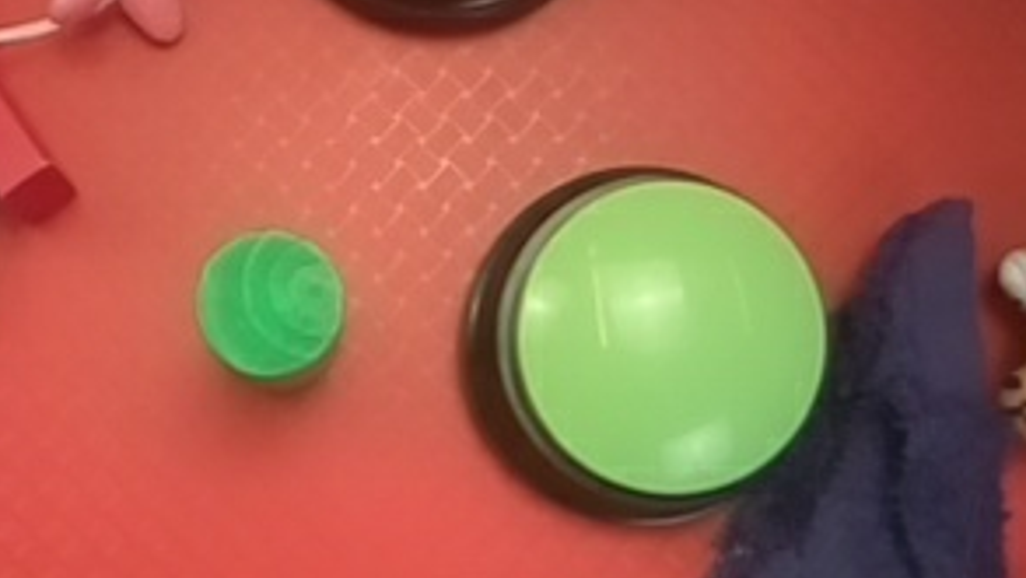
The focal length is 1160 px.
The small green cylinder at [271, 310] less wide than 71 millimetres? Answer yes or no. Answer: Yes.
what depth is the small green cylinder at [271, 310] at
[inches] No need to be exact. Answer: 9 inches.
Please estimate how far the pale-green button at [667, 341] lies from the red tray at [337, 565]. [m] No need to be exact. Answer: 0.10 metres.
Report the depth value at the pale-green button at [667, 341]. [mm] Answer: 256 millimetres.
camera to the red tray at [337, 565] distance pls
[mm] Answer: 291 millimetres.
